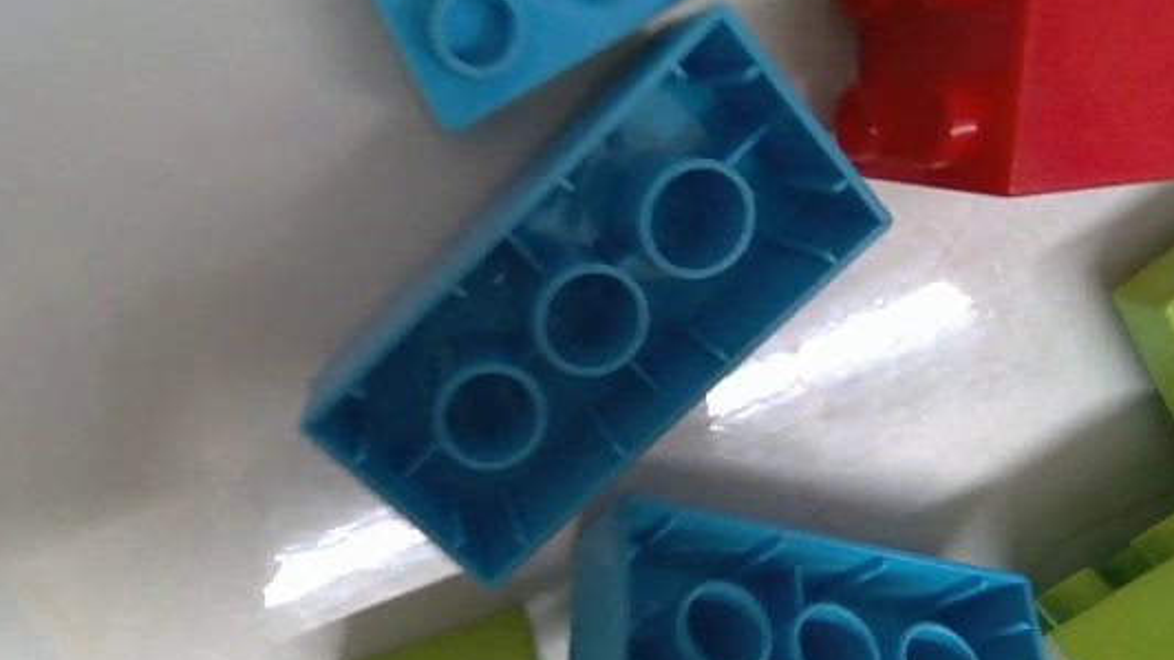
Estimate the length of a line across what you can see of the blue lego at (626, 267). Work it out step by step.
Physical size ≈ 6.3 cm
Endpoints: (379, 495), (801, 107)
Size in the image = √((801 - 379)² + (495 - 107)²) = 573 px
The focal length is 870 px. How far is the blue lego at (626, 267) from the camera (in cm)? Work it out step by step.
Distance from the camera = focal length · physical size / size in the image = 870 · 6.3 / 573 = 9.6 cm
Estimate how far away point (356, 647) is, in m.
0.134
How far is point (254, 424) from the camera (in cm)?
12.1
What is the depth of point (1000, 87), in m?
0.087
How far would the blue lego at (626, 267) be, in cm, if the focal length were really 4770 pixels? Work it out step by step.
Distance from the camera = focal length · physical size / size in the image = 4770 · 6.3 / 573 = 52.4 cm
